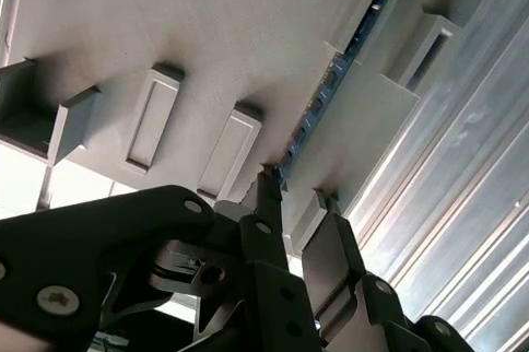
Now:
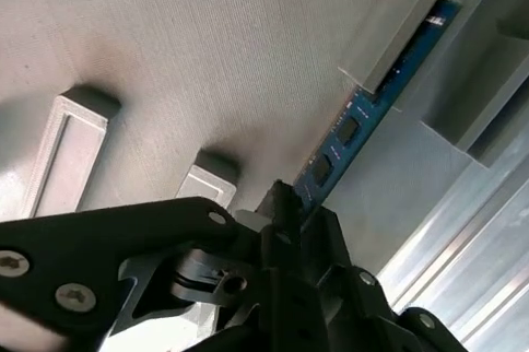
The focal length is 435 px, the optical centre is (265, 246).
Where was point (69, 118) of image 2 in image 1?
[155, 83]
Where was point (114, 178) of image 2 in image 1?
[181, 125]
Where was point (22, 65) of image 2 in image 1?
[123, 52]
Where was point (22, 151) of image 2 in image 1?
[120, 110]
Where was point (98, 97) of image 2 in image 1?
[171, 70]
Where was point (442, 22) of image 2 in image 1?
[378, 7]
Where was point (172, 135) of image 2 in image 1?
[217, 92]
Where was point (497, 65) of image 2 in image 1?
[421, 31]
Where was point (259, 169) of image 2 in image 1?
[275, 113]
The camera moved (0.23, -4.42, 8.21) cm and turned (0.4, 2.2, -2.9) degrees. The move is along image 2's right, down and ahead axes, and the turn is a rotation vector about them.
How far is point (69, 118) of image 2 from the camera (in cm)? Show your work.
Same point in image 1: (155, 83)
Lens distortion: small
Without the rotation = (155, 83) rotated by (-0.4, -2.2, 2.9) degrees = (146, 79)
Shift in x = 146 - 69 = 77 px
Pixels from centre = 146 - 265 = -119 px
Depth = (focal length · move right - pixels from centre · move ahead) / shift = (435 · 0.23 - (-119) · 8.21) / 77 = (100.05 - (-976.99)) / 77 = 1077.04 / 77 = 14.0 cm
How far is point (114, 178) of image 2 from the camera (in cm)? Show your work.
Same point in image 1: (181, 125)
Lens distortion: small
Without the rotation = (181, 125) rotated by (-0.4, -2.2, 2.9) degrees = (170, 123)
Shift in x = 170 - 114 = 56 px
Pixels from centre = 170 - 265 = -95 px
Depth = (focal length · move right - pixels from centre · move ahead) / shift = (435 · 0.23 - (-95) · 8.21) / 56 = (100.05 - (-779.95)) / 56 = 880 / 56 = 15.7 cm
